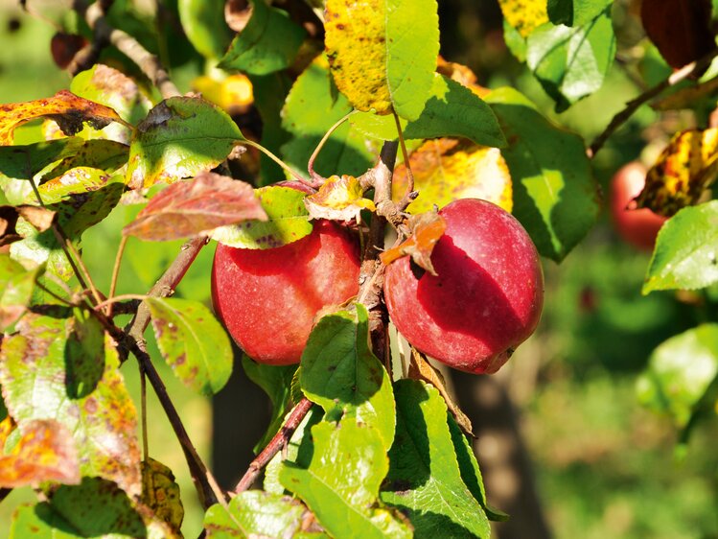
(1) Distance of the green leaf seen at 545,175 from the lens?
a. 51.2 cm b. 72.3 cm
Solution: b.
(2) Camera-to-dried leaf seen at 196,209 range?
a. 35.4 cm b. 104.3 cm c. 50.7 cm d. 72.7 cm
Solution: c.
(3) When you look at this photo, can you tell me which of the two, pixel 34,430 or pixel 251,310, is positioned farther away from the camera that took it?
a. pixel 34,430 b. pixel 251,310
Solution: b.
(4) depth of the ripe red apple seen at 471,289
a. 37.8 cm b. 55.9 cm
Solution: b.
(5) Estimate how far from the lens pixel 690,262 is.
a. 141.9 cm b. 64.6 cm
Solution: b.
(6) Need depth of pixel 196,128 from the camera.
a. 59.5 cm b. 32.5 cm c. 109.0 cm d. 199.7 cm
Solution: a.
